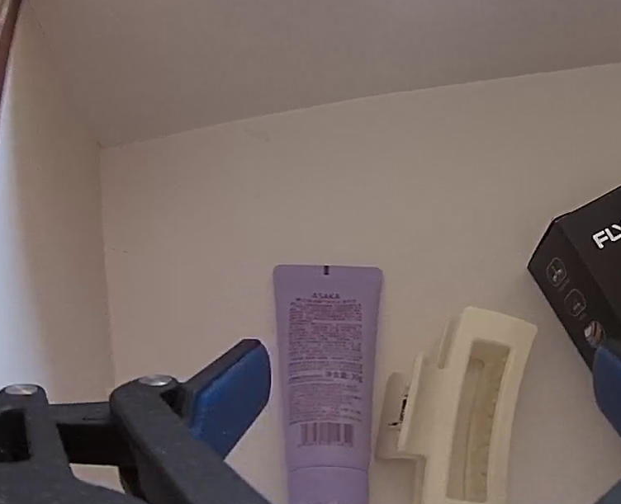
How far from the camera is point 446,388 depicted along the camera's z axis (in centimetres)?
21.4

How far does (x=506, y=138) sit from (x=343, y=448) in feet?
0.561

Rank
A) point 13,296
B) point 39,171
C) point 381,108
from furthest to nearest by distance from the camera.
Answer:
point 381,108 > point 39,171 > point 13,296

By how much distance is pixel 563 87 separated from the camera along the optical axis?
30.0 centimetres

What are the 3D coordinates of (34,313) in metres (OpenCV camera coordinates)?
(-0.088, 0.020, 0.180)

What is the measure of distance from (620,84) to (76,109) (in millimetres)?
282

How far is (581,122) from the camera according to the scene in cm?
29.1

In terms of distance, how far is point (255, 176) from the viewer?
284mm

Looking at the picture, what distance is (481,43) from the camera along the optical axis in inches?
10.75

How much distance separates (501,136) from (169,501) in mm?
257

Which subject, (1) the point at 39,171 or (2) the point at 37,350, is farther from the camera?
(1) the point at 39,171

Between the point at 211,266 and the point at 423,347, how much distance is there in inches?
3.80

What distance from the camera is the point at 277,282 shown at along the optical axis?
0.258 metres

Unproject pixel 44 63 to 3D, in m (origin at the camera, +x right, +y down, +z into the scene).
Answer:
(-0.107, -0.070, 0.218)

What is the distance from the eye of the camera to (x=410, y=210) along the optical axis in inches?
10.78

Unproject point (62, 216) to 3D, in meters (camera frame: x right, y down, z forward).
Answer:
(-0.097, -0.012, 0.224)

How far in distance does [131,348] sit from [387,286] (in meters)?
0.113

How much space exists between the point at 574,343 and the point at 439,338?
0.058m

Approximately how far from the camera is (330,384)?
224 mm

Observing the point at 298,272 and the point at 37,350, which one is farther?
the point at 298,272

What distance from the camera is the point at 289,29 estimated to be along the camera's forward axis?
24.3 centimetres

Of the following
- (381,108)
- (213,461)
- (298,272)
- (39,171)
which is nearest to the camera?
(213,461)

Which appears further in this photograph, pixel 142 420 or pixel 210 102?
pixel 210 102
